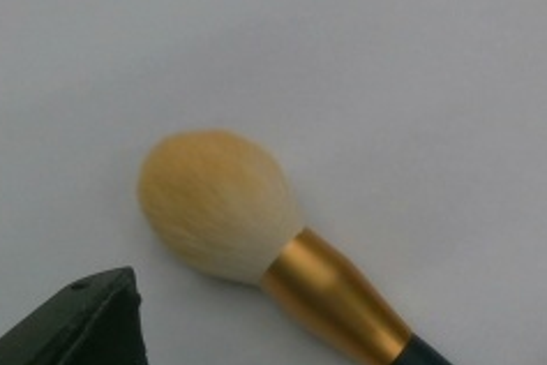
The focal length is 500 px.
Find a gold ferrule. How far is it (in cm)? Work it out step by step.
Position in the image: (319, 287)
Edge pixels: (280, 255), (400, 352)
Apparent size = √((400 − 280)² + (352 − 255)²) = 154 px
True size ≈ 4.5 cm
Depth = focal length × true size / apparent size = 500 × 4.5 / 154 = 14.6 cm
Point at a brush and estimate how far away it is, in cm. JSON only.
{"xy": [215, 202], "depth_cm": 14.3}
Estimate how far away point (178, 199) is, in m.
0.144
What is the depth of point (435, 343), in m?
0.170
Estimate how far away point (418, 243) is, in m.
0.181
